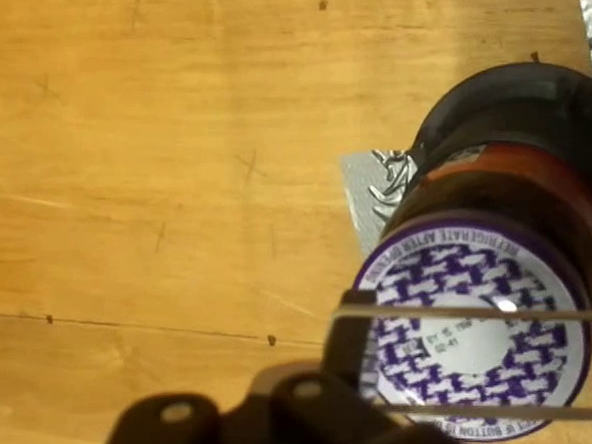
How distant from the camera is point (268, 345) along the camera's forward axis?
15.59 inches

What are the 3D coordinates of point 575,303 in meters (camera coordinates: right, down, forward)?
(0.071, 0.021, 0.179)

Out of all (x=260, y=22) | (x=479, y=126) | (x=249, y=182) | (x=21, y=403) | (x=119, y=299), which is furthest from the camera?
(x=21, y=403)

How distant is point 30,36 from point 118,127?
0.197 feet

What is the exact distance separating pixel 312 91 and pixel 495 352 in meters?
0.180

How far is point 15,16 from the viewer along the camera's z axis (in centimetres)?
38.8

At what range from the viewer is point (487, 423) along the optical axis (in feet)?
0.666

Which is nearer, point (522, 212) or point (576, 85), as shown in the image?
point (522, 212)

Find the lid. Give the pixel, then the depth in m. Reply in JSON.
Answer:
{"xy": [467, 350], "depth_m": 0.192}

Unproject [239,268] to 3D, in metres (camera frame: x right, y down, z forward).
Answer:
(-0.027, 0.023, 0.386)

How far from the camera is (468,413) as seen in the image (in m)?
0.193

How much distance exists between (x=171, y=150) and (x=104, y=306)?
4.18 inches

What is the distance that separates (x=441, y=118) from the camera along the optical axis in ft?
1.012

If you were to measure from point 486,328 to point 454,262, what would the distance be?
0.065ft

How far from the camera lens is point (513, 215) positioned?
0.187 m

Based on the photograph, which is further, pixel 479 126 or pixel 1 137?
pixel 1 137

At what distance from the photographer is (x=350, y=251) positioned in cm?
35.6

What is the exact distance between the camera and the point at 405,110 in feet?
1.051
